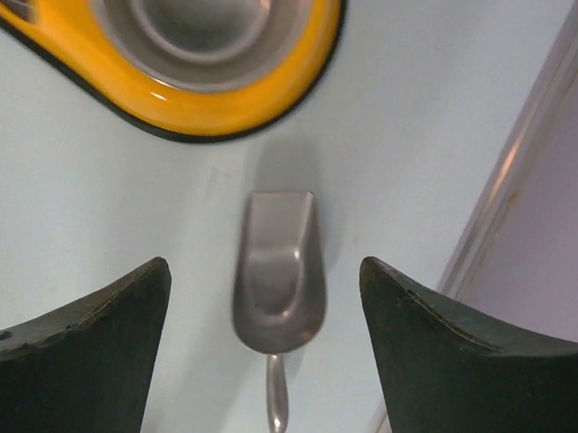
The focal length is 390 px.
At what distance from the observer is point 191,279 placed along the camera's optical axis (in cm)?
33.3

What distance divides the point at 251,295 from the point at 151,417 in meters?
0.16

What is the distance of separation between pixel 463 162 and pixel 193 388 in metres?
0.33

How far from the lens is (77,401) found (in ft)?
0.25

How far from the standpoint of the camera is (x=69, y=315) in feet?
0.28

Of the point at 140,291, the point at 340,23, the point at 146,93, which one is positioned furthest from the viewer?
the point at 340,23

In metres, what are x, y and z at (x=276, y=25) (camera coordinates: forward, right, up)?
(0.269, -0.009, 0.133)

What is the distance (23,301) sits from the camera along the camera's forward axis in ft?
0.99

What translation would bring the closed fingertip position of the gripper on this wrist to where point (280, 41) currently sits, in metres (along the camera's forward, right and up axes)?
(0.113, 0.004, 0.136)

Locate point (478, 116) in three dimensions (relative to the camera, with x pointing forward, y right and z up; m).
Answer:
(0.358, 0.169, 0.090)

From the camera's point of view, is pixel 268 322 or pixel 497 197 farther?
pixel 497 197

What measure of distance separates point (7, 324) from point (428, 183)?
383 millimetres

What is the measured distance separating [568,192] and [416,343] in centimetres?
37.4

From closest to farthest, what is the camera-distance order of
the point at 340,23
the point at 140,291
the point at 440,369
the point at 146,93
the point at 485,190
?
the point at 440,369
the point at 140,291
the point at 146,93
the point at 340,23
the point at 485,190

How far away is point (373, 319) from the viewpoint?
132 millimetres

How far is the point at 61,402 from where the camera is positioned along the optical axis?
7.0cm

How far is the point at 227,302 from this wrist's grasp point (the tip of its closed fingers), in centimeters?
21.3

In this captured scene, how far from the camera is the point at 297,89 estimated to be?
0.976 feet

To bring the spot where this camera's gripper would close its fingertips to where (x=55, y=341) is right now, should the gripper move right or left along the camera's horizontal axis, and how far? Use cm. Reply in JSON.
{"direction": "left", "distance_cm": 3.4}

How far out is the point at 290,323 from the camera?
1.132ft

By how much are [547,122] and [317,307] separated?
286mm

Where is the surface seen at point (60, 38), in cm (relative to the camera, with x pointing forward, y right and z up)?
(22.8, -14.1, 11.0)

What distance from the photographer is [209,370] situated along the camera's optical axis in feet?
1.19

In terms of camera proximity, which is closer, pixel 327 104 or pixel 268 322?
pixel 327 104

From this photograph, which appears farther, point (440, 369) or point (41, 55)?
point (41, 55)

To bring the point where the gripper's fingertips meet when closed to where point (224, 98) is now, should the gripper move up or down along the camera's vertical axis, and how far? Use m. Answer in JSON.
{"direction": "up", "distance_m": 0.100}

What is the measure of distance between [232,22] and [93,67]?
104 millimetres
